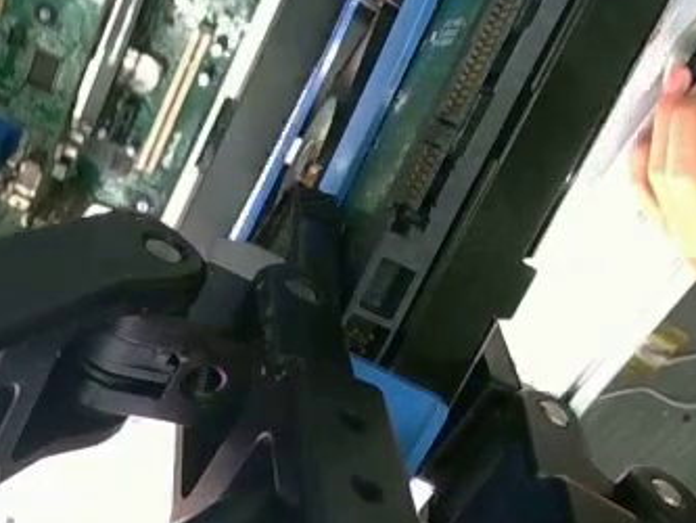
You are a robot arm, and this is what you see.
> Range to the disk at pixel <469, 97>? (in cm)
I'd estimate 12.3 cm.
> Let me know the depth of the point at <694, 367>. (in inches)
Approximately 62.0 in.
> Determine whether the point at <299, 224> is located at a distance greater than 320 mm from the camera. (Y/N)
N.
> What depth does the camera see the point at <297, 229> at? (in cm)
I'd say 14.2 cm.
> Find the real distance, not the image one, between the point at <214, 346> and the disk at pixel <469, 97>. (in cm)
Roughly 5.1 cm in a straight line.
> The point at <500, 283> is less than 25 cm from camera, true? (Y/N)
Y.
